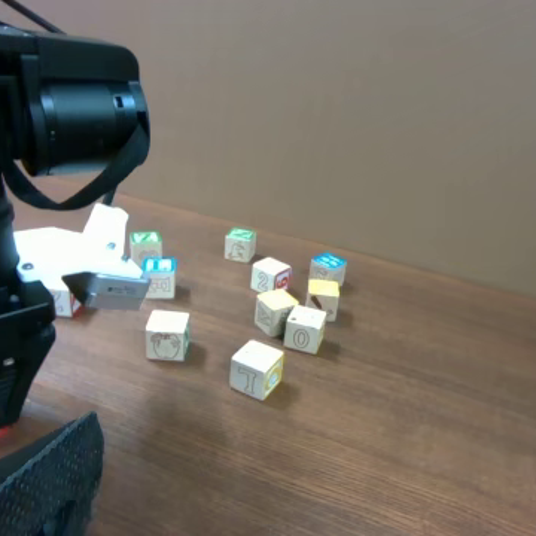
Prompt: If a flashlight at the small wooden cube seen at <167, 326> were aimed straight at the cream oval-marked cube seen at <256, 372>, which way across the photo would its beam point, right or left?
Response: right

Prompt: Would choosing the cream oval-marked cube seen at <256, 372> be an error if the request was for whichever of the cream oval-marked cube seen at <256, 372> and the small wooden cube seen at <167, 326> is further right in the image?
Response: no

